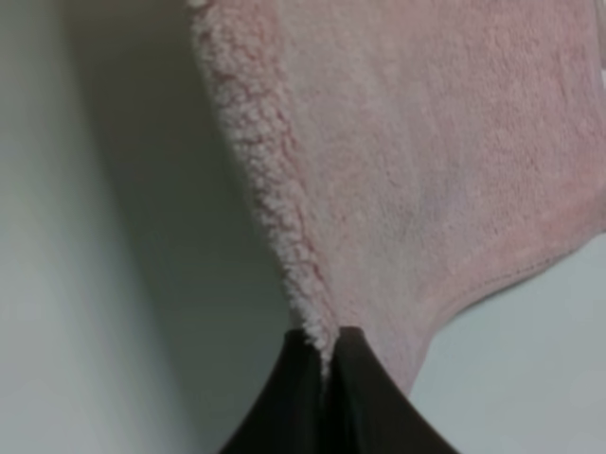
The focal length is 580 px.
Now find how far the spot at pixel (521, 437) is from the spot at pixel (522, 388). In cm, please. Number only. 2.7
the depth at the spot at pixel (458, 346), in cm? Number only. 29.7
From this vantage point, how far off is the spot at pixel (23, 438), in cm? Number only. 23.5
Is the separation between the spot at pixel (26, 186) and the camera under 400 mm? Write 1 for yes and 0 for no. 1
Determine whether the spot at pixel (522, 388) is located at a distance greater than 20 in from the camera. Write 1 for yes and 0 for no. 0
